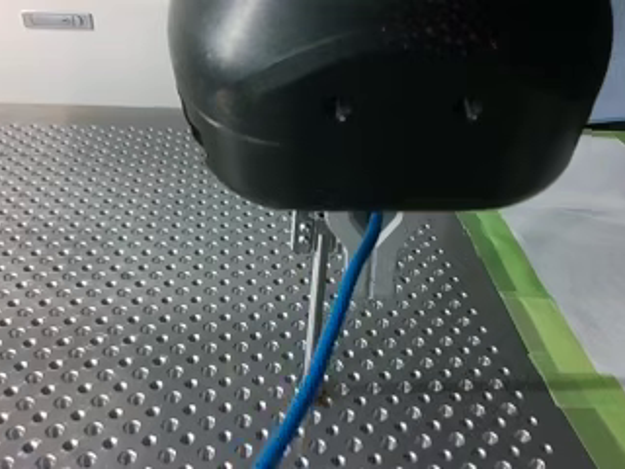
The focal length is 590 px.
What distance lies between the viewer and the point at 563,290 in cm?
47.1

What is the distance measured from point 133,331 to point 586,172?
0.541 metres

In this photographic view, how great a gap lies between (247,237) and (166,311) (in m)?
0.112

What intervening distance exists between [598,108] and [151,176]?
2.009 feet

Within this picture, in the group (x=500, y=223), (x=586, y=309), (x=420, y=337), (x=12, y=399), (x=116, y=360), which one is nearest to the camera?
(x=12, y=399)

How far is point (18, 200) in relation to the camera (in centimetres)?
51.8

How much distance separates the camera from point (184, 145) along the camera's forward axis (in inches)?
25.13

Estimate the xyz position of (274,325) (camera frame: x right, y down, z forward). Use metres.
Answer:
(-0.026, 0.063, 0.407)

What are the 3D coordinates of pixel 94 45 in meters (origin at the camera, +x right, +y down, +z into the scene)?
(-0.397, -0.343, 1.106)

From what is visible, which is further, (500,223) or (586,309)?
(500,223)

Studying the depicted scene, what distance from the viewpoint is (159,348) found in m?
0.378

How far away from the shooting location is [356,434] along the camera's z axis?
33.1cm

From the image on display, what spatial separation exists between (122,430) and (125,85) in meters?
0.951

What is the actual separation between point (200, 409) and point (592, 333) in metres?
0.283

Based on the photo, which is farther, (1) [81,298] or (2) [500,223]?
(2) [500,223]

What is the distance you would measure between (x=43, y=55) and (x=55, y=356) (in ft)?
2.970

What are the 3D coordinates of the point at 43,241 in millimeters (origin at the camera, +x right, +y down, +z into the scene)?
(-209, 6, 468)

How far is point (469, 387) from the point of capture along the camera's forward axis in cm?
37.3

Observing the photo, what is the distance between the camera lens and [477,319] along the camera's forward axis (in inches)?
16.79

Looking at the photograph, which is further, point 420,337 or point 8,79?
point 8,79

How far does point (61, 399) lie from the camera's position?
0.340 m

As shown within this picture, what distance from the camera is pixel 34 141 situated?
61.7 centimetres

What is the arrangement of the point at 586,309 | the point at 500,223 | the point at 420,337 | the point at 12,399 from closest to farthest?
the point at 12,399
the point at 420,337
the point at 586,309
the point at 500,223
